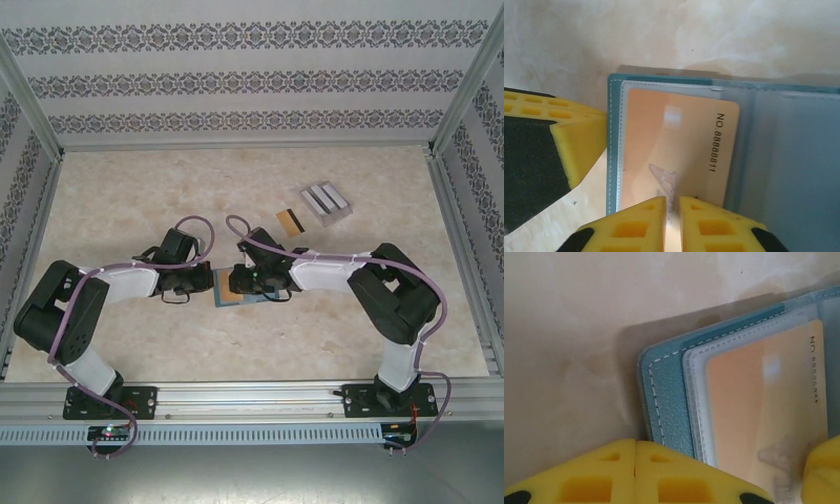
need to line the fingers up with the orange credit card at column 767, row 400, which way, left or right?
=> Confirmed: right.
What depth would a depth sensor at the camera report for the orange credit card at column 767, row 400? Round it.
=> The depth is 10 centimeters.
